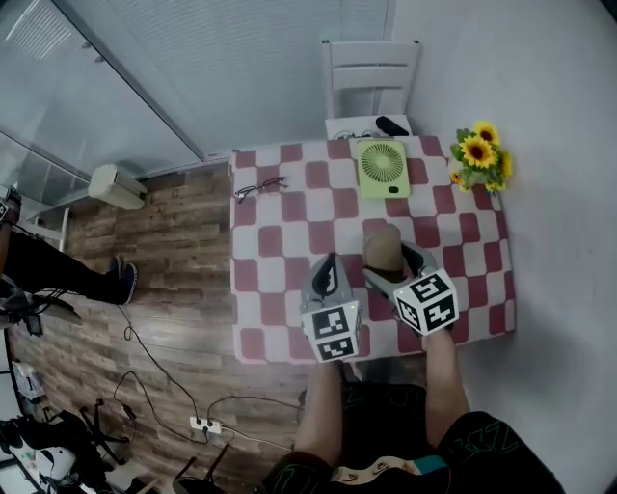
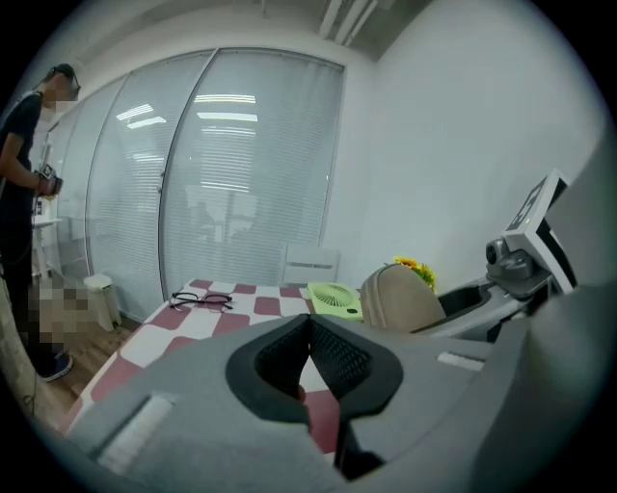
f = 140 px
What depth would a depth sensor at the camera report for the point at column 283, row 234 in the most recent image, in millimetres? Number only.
895

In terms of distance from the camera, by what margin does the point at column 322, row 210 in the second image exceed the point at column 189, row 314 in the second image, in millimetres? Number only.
680

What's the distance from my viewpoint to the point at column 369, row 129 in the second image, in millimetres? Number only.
863

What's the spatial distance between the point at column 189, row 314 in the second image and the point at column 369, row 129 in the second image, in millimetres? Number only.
1380

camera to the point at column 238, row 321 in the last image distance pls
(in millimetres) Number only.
264

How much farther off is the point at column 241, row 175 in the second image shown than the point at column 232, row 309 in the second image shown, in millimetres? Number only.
487

